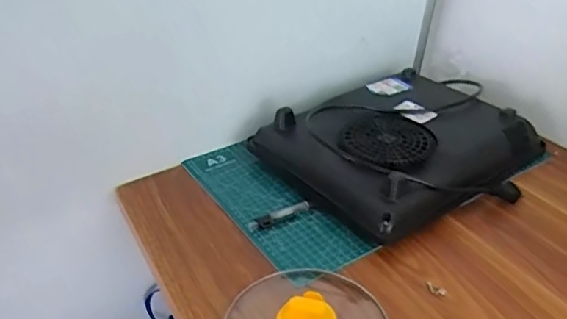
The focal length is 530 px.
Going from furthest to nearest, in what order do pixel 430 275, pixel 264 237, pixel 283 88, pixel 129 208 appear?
pixel 283 88
pixel 129 208
pixel 264 237
pixel 430 275

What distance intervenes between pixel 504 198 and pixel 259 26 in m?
0.388

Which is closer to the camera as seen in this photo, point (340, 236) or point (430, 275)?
point (430, 275)

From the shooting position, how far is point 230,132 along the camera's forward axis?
818 millimetres

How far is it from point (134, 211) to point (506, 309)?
1.560 ft

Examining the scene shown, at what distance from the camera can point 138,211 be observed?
727 mm

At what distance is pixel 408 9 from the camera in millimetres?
879

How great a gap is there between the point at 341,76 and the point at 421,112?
0.600 ft

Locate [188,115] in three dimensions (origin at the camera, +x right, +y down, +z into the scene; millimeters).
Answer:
(-129, -60, 722)

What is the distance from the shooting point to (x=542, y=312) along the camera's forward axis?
1.728 feet

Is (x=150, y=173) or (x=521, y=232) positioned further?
(x=150, y=173)

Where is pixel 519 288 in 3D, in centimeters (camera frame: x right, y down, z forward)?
(24.6, 13.4, 55.4)

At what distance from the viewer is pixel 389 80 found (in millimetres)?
845

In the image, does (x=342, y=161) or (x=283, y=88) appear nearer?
(x=342, y=161)

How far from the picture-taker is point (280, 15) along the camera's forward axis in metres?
0.710

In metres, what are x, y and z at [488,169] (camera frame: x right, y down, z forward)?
(0.266, 0.013, 0.693)

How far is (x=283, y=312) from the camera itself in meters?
0.501

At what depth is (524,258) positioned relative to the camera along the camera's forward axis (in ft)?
1.955

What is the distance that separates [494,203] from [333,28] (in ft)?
1.131

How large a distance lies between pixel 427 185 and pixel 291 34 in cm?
28.5

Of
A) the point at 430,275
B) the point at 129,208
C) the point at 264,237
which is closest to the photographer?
the point at 430,275

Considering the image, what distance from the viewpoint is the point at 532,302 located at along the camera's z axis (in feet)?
1.767

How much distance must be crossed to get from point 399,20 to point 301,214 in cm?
40.9
